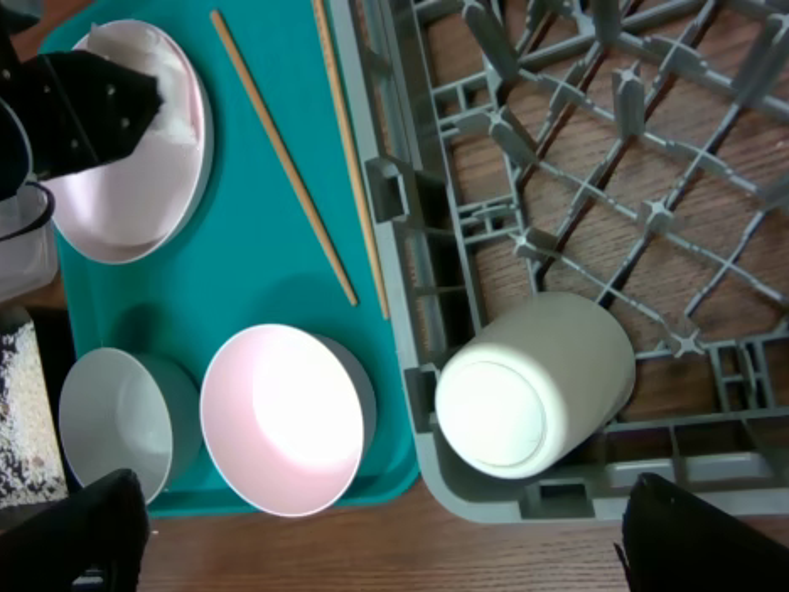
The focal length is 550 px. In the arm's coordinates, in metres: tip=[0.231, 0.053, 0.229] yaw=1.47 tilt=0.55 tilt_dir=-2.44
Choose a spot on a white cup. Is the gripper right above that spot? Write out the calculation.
White cup: pixel (535, 385)
Going straight down, the gripper lands at: (513, 377)
Offset right in the picture ≈ 0.008 m
Offset up in the picture ≈ -0.002 m
Picture right, in the arm's axes = (cos(yaw), sin(yaw)) = (cos(1.47), sin(1.47)) = (0.101, 0.995)
Picture up, in the arm's axes = (-sin(yaw), cos(yaw)) = (-0.995, 0.101)
Move = offset right × picture right + offset up × picture up = 0.008 × (0.101, 0.995) + (-0.002) × (-0.995, 0.101) = (0.003, 0.008) m
Goal = tip + move = (0.231, 0.053) + (0.003, 0.008) = (0.234, 0.061) m
Distance to move = √(0.003² + 0.008²) = 0.009 m
Lined up (within 0.02 m)? 0.009 < 0.02, so yes
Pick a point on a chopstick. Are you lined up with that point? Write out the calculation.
Chopstick: pixel (280, 149)
Going straight down, the gripper lands at: (513, 377)
Offset right in the picture ≈ -0.183 m
Offset up in the picture ≈ 0.123 m
Picture right, in the arm's axes = (cos(yaw), sin(yaw)) = (cos(1.47), sin(1.47)) = (0.101, 0.995)
Picture up, in the arm's axes = (-sin(yaw), cos(yaw)) = (-0.995, 0.101)
Move = offset right × picture right + offset up × picture up = -0.183 × (0.101, 0.995) + 0.123 × (-0.995, 0.101) = (-0.141, -0.170) m
Goal = tip + move = (0.231, 0.053) + (-0.141, -0.170) = (0.090, -0.117) m
Distance to move = √((-0.141)² + (-0.170)²) = 0.221 m
Lined up (within 0.02 m)? 0.221 ≥ 0.02, so no
